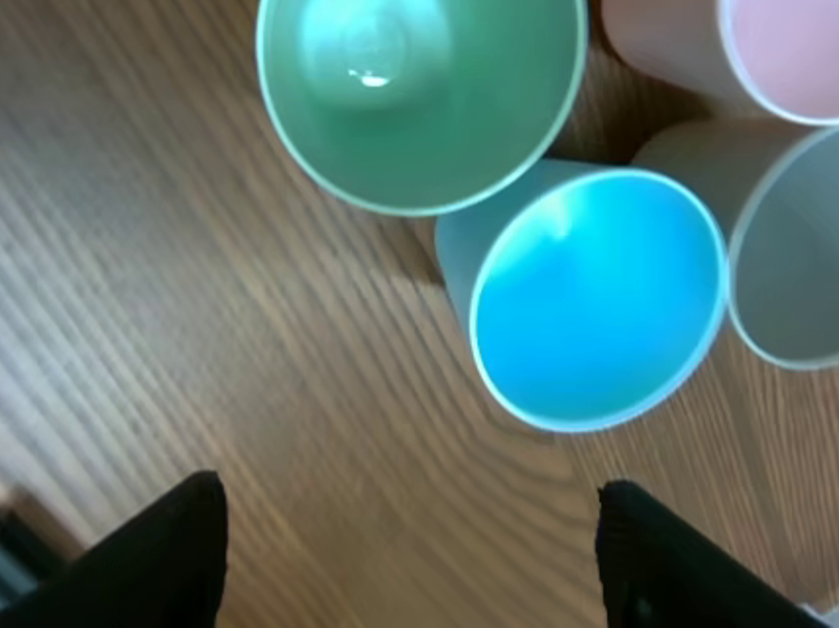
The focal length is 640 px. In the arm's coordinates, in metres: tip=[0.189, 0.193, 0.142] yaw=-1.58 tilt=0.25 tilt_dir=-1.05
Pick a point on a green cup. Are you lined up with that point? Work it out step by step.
Green cup: at (425, 18)
Spot straight below the gripper: (326, 235)
Error right in the picture ≈ 0.036 m
Error up in the picture ≈ 0.076 m
Picture right, in the arm's axes = (cos(yaw), sin(yaw)) = (cos(-1.58), sin(-1.58)) = (-0.009, -1.000)
Picture up, in the arm's axes = (-sin(yaw), cos(yaw)) = (1.000, -0.009)
Move = error right × picture right + error up × picture up = 0.036 × (-0.009, -1.000) + 0.076 × (1.000, -0.009) = (0.076, -0.037) m
New position = tip + move = (0.189, 0.193) + (0.076, -0.037) = (0.265, 0.156) m
Length of the move = √(0.076² + (-0.037)²) = 0.085 m
Lined up (within 0.02 m)? 0.085 ≥ 0.02, so no
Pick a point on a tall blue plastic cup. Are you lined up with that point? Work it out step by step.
Tall blue plastic cup: at (582, 258)
Spot straight below the gripper: (326, 235)
Error right in the picture ≈ 0.097 m
Error up in the picture ≈ -0.009 m
Picture right, in the arm's axes = (cos(yaw), sin(yaw)) = (cos(-1.58), sin(-1.58)) = (-0.009, -1.000)
Picture up, in the arm's axes = (-sin(yaw), cos(yaw)) = (1.000, -0.009)
Move = error right × picture right + error up × picture up = 0.097 × (-0.009, -1.000) + (-0.009) × (1.000, -0.009) = (-0.010, -0.097) m
New position = tip + move = (0.189, 0.193) + (-0.010, -0.097) = (0.179, 0.096) m
Length of the move = √((-0.010)² + (-0.097)²) = 0.098 m
Lined up (within 0.02 m)? 0.098 ≥ 0.02, so no
